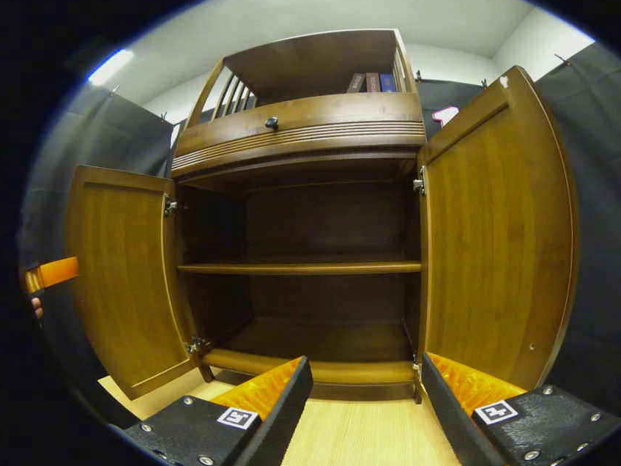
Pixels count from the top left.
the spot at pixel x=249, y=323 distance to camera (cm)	87.0
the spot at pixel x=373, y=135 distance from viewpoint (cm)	39.9
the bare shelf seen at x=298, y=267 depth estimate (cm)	46.1
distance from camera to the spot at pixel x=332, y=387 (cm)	54.4
